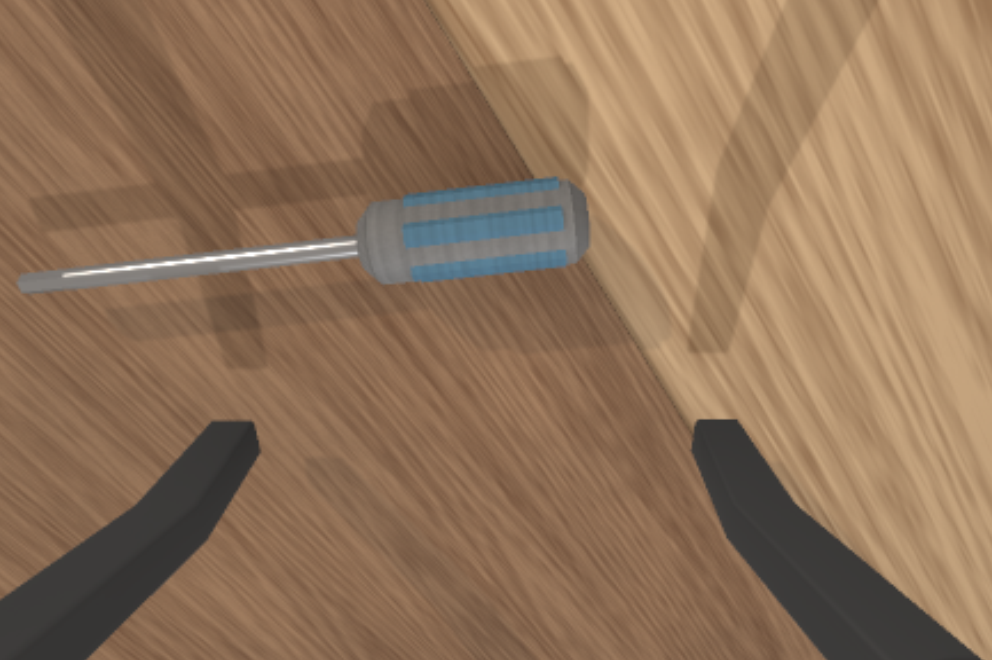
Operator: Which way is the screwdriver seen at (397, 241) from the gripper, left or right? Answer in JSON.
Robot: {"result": "left"}
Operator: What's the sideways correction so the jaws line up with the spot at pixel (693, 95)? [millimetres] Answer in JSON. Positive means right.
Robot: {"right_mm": 45}
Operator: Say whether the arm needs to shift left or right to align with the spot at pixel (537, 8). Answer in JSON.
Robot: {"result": "right"}
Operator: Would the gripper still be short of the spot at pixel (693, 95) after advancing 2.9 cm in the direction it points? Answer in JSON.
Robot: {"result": false}
